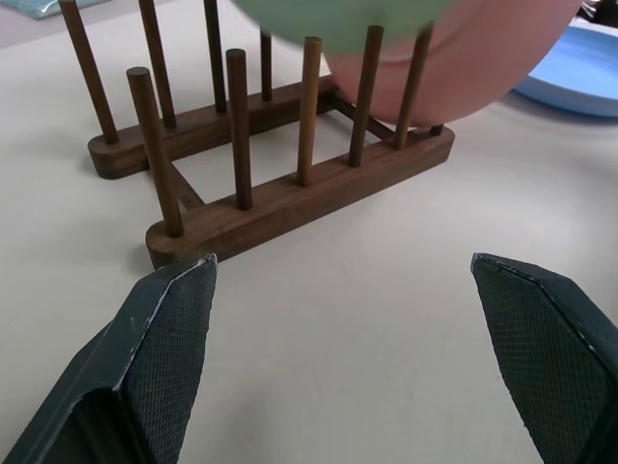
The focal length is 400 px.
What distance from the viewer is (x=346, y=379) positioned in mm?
164

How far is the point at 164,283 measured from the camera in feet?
0.249

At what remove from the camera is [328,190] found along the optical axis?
0.749 feet

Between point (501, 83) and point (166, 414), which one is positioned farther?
point (501, 83)

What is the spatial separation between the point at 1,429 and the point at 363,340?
5.68 inches

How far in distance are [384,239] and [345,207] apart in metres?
0.033

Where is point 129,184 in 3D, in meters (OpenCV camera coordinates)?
(-0.112, -0.030, 0.249)

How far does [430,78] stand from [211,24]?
0.459 ft

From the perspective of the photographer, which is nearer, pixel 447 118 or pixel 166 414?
pixel 166 414

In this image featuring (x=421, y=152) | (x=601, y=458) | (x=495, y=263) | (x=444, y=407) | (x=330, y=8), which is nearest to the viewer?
(x=601, y=458)

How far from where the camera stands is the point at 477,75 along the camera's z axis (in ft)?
0.763

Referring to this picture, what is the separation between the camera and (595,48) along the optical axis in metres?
0.465

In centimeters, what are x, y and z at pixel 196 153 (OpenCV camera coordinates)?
(-7.7, -5.4, 27.5)

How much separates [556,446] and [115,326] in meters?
0.079

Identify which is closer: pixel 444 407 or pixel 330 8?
pixel 444 407

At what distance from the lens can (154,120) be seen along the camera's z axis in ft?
0.508

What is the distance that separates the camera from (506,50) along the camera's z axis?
0.219m

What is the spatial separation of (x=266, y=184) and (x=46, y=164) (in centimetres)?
15.2

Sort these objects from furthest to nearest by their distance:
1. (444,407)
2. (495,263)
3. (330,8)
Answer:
(330,8) → (444,407) → (495,263)

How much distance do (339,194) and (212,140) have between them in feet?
0.337

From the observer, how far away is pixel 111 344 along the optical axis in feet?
0.206

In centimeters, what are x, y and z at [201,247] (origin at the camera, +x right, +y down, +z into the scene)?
(-5.2, 0.7, 19.4)

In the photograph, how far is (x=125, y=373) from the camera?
0.058 metres
